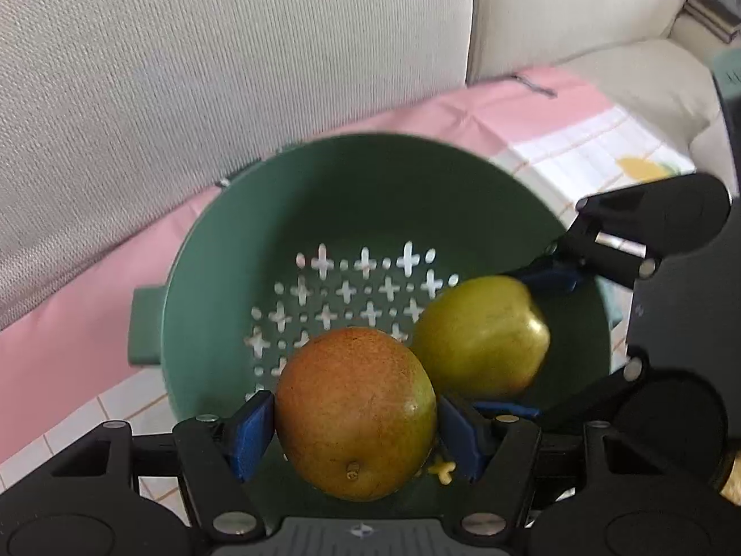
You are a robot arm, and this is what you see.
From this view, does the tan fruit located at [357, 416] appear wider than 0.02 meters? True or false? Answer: True.
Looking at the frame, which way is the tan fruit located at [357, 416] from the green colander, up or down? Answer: Down.
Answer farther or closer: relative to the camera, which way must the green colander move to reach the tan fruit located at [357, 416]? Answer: Closer.
